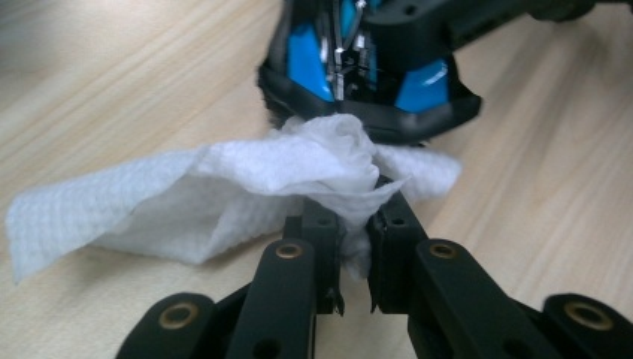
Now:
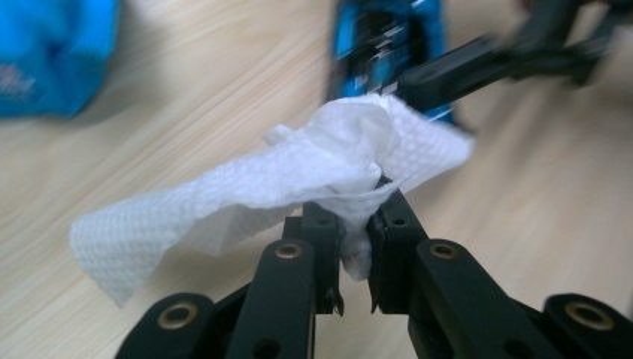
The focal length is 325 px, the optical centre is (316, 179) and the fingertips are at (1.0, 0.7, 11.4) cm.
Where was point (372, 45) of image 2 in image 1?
out of view
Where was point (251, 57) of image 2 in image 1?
[176, 8]
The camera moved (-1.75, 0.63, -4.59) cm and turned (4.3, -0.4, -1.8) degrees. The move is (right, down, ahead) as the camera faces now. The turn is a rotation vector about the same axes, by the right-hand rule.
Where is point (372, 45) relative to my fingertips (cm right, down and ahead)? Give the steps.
In image 1: out of view, so can't triangulate
Depth by eye ≈ 16.4 cm
Right of the camera = (x - centre x) × depth / focal length = (372 - 316) × 16.4 / 325 = 2.8 cm
Down from the camera = (y - centre y) × depth / focal length = (45 - 179) × 16.4 / 325 = -6.8 cm
Offset = (right, down, depth) - fingertips = (2.8, -6.8, 16.4) - (1.0, 0.7, 11.4) = (1.8, -7.5, 5.0) cm
Between the fingers? no
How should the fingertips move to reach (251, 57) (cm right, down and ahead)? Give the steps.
In image 1: (176, 8)
Lens distortion: small
Corrected for the turn = (176, 8) rotated by (-4.3, 0.4, 1.8) degrees = (188, 34)
Shift in x = 188 - 251 = -63 px
Pixels from centre = 188 - 316 = -128 px
Depth = (focal length × move right - pixels from centre × move ahead) / shift = (325 × (-1.75) - (-128) × (-4.59)) / (-63) = (-568.75 - 587.52) / (-63) = -1156.27 / (-63) = 18.4 cm
Right of the camera = (x - centre x) × depth / focal length = (251 - 316) × 18.4 / 325 = -3.7 cm
Down from the camera = (y - centre y) × depth / focal length = (57 - 179) × 18.4 / 325 = -6.9 cm
Offset = (right, down, depth) - fingertips = (-3.7, -6.9, 18.4) - (1.0, 0.7, 11.4) = (-4.7, -7.6, 7.0) cm
Between the fingers? no
